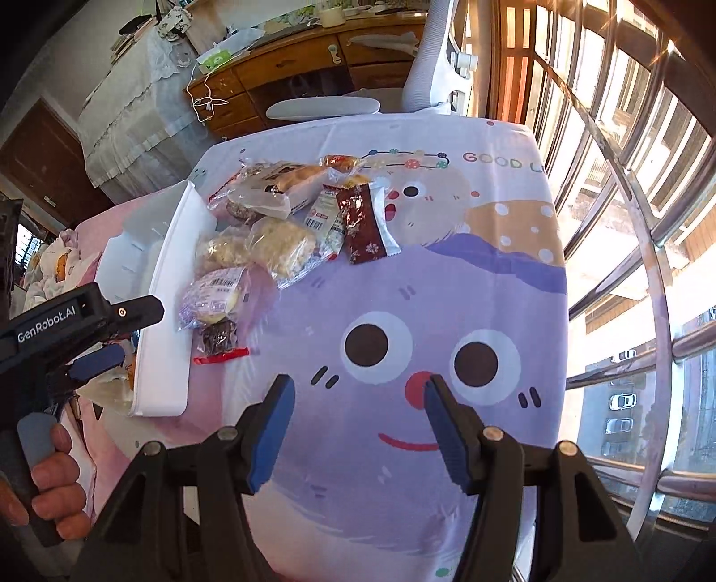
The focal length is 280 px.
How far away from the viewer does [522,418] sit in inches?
7.59

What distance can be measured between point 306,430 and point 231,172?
445mm

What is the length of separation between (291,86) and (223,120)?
0.43 metres

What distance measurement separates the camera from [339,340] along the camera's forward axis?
0.26 metres

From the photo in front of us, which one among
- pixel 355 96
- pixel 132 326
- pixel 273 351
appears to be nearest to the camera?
pixel 132 326

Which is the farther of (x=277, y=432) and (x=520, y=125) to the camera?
(x=520, y=125)

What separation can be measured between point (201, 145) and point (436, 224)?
5.220 feet

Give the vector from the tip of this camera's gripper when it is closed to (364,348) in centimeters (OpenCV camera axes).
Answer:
(0.4, 0.0, 12.0)

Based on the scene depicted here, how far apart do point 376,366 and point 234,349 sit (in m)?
0.15

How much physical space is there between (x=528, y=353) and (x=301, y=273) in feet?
0.75

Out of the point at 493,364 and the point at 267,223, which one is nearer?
the point at 493,364

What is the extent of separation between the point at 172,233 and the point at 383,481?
1.158 ft

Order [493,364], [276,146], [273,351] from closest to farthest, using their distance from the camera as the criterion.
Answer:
[493,364] → [273,351] → [276,146]

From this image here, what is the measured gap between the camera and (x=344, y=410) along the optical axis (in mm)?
234

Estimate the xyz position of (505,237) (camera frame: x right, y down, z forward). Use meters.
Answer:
(0.154, -0.075, 0.253)

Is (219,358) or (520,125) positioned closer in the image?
(219,358)

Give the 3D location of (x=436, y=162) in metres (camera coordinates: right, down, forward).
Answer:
(0.100, -0.189, 0.308)

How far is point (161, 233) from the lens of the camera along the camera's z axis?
15.39 inches

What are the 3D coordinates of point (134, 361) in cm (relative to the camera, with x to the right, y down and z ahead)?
(-32.1, 7.6, 28.8)

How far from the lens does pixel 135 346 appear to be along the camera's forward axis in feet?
1.02

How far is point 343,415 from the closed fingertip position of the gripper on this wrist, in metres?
0.12

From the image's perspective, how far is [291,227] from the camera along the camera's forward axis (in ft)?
0.93

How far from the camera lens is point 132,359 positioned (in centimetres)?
30.8

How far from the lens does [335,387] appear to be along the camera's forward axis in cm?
24.3

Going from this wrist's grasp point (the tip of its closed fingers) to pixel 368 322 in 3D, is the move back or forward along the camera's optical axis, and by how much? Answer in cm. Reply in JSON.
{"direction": "forward", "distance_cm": 12.8}

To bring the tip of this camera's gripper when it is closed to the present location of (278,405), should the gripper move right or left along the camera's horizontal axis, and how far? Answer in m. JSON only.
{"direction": "left", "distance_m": 0.032}

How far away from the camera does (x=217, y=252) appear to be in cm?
29.9
